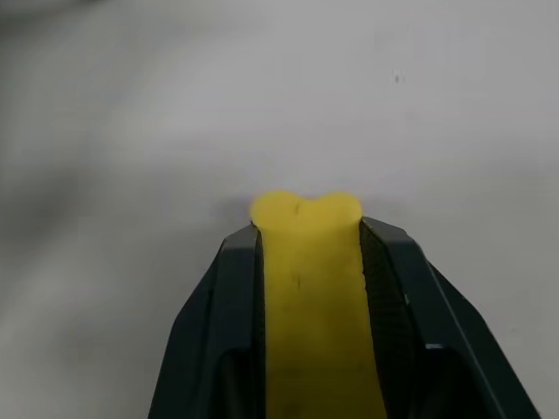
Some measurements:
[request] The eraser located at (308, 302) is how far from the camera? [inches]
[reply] Roughly 3.6 in.
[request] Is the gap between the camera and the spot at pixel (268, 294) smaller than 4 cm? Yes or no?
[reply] no
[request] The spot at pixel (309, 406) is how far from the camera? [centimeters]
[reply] About 8.0 cm from the camera.
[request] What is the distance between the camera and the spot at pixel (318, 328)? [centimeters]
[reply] About 8.8 cm from the camera.
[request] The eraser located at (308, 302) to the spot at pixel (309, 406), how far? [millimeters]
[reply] Approximately 21 mm.
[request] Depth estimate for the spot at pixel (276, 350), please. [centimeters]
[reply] It's 8.6 cm away.
